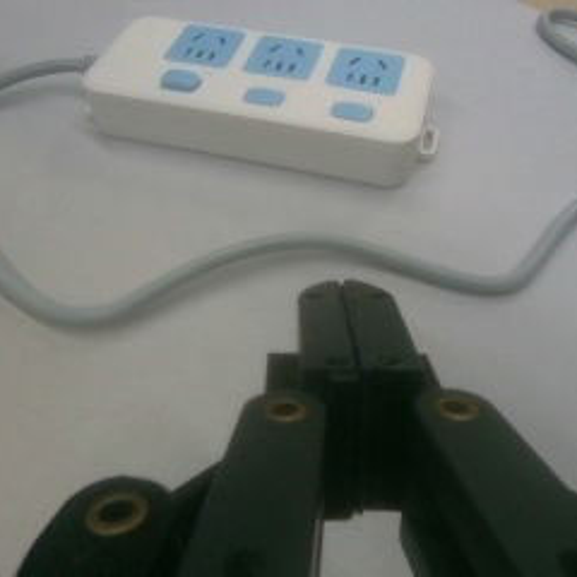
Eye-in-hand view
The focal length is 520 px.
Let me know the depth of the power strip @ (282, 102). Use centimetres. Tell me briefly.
In this image, the depth of the power strip @ (282, 102) is roughly 24.2cm.

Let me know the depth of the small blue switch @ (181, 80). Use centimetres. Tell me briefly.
In this image, the depth of the small blue switch @ (181, 80) is roughly 24.8cm.

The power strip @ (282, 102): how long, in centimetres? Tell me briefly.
The object referred to as the power strip @ (282, 102) is roughly 16.5cm long.

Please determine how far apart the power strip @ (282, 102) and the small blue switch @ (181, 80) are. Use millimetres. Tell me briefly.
Measured point to point, the power strip @ (282, 102) and the small blue switch @ (181, 80) are 50mm apart.

